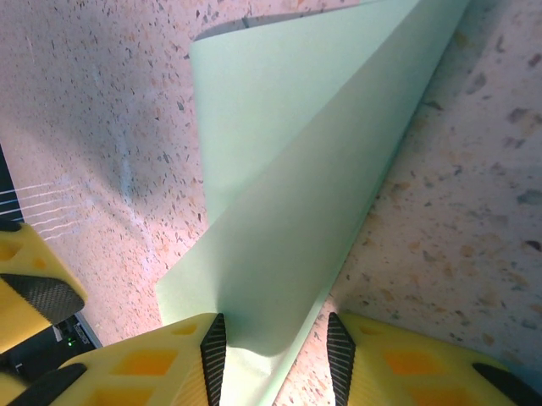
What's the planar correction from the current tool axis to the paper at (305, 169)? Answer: right: 0.7 centimeters, up: 4.4 centimeters
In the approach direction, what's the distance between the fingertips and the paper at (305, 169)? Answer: 1.1 centimeters
